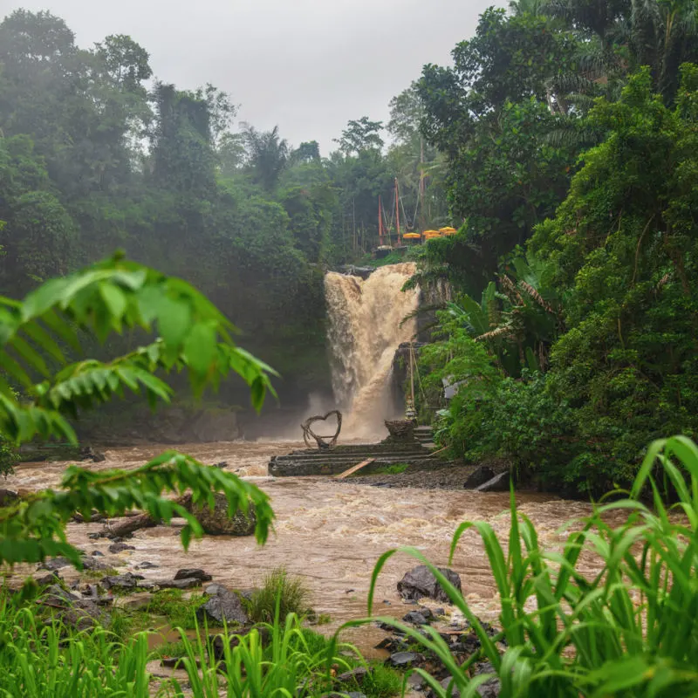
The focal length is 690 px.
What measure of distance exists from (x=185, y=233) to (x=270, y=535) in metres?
24.1

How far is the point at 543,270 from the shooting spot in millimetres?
14391

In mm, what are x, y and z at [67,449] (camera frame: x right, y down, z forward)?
(-8697, 3115, 21234)

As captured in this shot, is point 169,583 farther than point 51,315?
Yes

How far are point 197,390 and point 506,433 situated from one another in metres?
10.8

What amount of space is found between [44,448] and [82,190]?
13656mm

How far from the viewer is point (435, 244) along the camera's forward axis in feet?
75.6

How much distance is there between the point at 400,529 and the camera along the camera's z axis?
30.6 feet

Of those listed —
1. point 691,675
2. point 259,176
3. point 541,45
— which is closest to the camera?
point 691,675

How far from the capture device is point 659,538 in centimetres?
159

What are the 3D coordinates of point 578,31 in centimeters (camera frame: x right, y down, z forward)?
(919, -1267, 2745)

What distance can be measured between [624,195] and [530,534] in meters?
9.43

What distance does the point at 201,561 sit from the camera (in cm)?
719

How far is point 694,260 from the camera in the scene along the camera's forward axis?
932 centimetres

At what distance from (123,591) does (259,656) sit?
11.5ft

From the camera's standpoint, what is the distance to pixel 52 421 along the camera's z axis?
137 centimetres

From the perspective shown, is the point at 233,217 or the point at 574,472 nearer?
the point at 574,472

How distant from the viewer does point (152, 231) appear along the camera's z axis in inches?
1223

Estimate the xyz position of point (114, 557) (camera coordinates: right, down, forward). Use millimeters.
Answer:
(-2470, 2194, 7242)

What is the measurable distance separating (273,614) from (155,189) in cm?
2993

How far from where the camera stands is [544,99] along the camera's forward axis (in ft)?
81.5

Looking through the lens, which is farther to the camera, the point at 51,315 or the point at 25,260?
the point at 25,260

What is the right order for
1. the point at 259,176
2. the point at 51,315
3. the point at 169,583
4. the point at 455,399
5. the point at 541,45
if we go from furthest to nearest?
the point at 259,176 → the point at 541,45 → the point at 455,399 → the point at 169,583 → the point at 51,315
